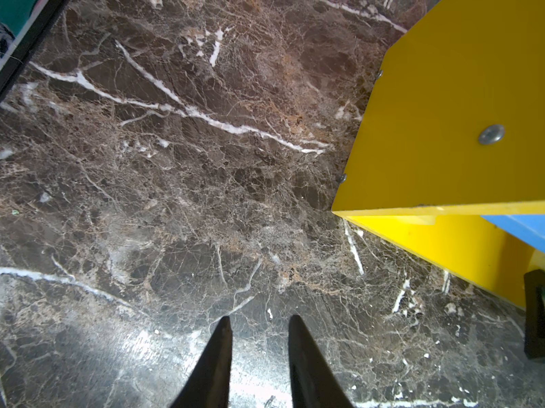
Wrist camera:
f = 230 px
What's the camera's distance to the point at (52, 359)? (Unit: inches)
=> 7.0 in
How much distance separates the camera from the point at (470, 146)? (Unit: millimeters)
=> 134 mm
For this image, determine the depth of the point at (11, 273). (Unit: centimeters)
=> 17.4 cm
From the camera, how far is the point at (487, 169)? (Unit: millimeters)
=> 121 mm
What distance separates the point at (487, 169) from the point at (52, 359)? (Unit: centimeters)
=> 32.2 cm
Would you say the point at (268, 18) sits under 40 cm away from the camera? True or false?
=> True
